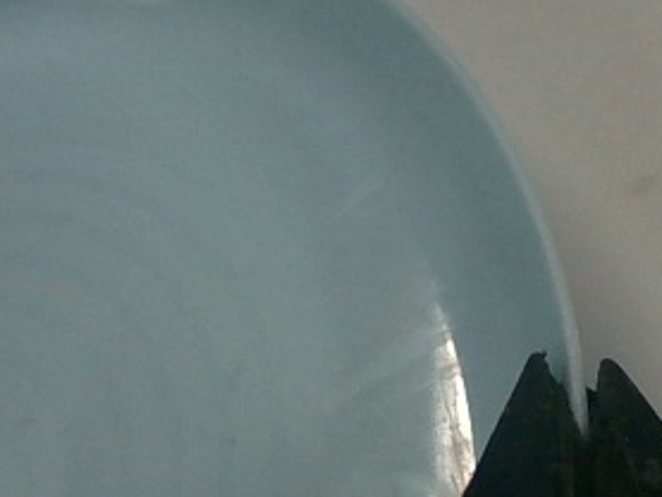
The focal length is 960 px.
### Find the distance between the point at (46, 39) and the camera. (Unit: metres)
0.17

### Find the distance between the point at (421, 194) and the camera. (Unit: metres)
0.13

### Find the distance between the point at (299, 216) and the camera. (Unit: metres)
0.14

### Find the distance between the point at (96, 223) and the camera. (Unit: metres)
0.15

